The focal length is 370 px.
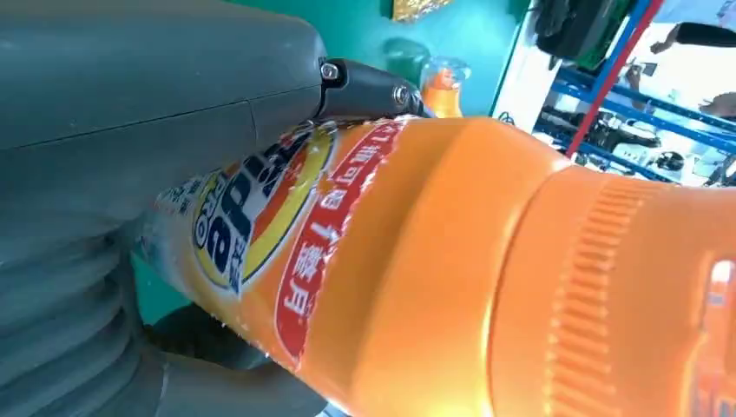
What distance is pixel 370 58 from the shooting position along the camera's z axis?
1.332ft

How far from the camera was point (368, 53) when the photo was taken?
15.66 inches
